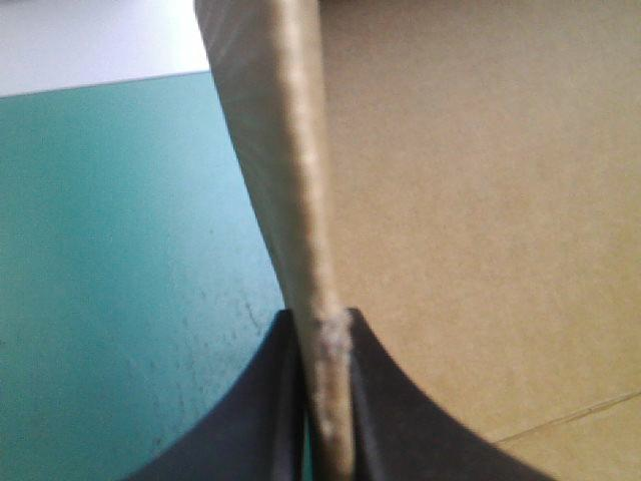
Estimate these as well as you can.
[request] between the point at (37, 245) and the point at (192, 36) which is further from camera
Format: JSON
[reply] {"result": "point at (192, 36)"}
[request] How far is the point at (87, 204) from me, looking through this camera? I need it in meters. Format: JSON
[reply] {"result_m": 0.412}
[request] how far is the point at (37, 245) from the point at (137, 203) in real life
I need it in meters. Format: JSON
[reply] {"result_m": 0.080}
[request] Depth comparison between the point at (129, 291) and the point at (109, 72): which is farther? Format: JSON
[reply] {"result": "point at (109, 72)"}
[request] Depth of the point at (124, 209) from the viewer? I need it in meters. Format: JSON
[reply] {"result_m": 0.413}
